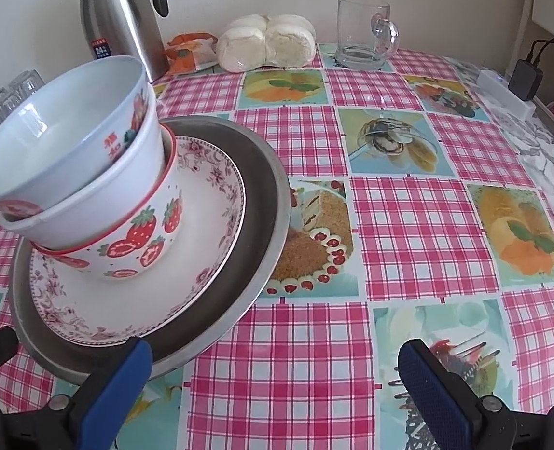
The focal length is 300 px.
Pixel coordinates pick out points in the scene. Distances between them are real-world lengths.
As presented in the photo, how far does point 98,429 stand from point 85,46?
75.6cm

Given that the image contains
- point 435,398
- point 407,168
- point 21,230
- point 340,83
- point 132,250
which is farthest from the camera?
point 340,83

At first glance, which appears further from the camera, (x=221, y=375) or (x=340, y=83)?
(x=340, y=83)

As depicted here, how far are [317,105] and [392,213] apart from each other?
18.0 centimetres

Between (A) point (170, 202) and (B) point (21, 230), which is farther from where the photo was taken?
(A) point (170, 202)

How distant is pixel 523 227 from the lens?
22.8 cm

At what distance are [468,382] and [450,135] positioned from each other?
0.281 meters

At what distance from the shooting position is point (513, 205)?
0.245 metres

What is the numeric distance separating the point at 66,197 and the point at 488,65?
79.1cm

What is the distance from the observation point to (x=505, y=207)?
0.800 feet

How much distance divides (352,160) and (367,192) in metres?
0.043

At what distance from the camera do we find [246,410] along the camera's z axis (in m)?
0.163

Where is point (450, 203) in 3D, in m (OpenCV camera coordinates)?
(0.165, -0.024, 0.250)

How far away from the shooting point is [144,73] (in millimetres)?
122

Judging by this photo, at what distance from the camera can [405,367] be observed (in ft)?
0.305

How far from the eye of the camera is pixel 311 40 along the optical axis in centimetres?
38.2

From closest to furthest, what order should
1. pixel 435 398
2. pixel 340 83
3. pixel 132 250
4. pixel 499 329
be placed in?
pixel 435 398
pixel 132 250
pixel 499 329
pixel 340 83

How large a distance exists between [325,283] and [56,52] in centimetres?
78.8

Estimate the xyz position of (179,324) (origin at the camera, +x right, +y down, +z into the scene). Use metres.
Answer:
(-0.051, 0.051, 0.142)

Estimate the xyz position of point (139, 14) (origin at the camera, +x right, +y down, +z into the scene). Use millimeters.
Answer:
(-220, -354, 358)

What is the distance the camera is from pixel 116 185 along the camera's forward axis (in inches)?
4.68

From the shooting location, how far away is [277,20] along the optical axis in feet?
1.306

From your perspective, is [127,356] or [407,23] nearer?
[127,356]
